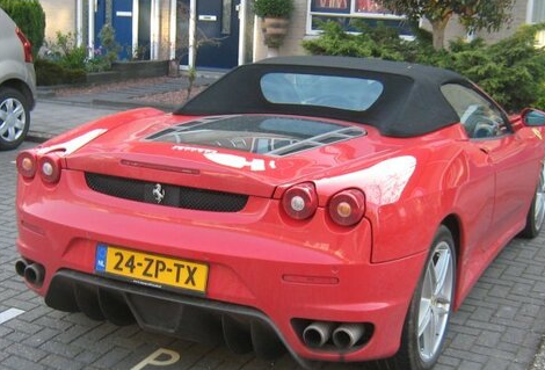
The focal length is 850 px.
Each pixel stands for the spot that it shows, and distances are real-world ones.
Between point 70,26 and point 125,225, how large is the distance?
51.4ft

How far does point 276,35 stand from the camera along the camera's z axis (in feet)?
51.5

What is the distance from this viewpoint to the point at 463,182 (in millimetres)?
4314

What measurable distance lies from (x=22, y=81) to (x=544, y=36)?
8878 millimetres

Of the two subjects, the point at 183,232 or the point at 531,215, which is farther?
the point at 531,215

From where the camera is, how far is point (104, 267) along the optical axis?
3.76 metres

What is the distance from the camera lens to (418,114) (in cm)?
455

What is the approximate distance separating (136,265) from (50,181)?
703mm

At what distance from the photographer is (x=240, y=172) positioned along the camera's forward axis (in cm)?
364

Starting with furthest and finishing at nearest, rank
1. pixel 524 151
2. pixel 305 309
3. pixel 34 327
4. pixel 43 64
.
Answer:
pixel 43 64
pixel 524 151
pixel 34 327
pixel 305 309

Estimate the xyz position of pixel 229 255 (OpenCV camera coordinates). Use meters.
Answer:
(-0.18, 0.29, 3.51)

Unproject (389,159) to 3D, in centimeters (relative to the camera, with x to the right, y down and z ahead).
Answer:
(53, -12, 391)

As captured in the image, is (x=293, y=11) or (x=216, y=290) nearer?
(x=216, y=290)

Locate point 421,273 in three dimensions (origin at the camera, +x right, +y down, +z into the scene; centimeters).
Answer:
(67, 40, 382)

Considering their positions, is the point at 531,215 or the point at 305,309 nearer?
the point at 305,309

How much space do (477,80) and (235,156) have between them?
25.2 feet

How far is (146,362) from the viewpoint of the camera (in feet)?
13.8

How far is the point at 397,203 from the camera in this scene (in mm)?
3669

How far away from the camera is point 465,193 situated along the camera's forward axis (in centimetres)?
434

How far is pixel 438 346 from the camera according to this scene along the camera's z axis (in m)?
4.25

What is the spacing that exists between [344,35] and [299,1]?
4.02 m

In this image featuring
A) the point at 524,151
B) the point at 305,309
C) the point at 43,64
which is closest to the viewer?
the point at 305,309

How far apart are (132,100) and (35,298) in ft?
27.7
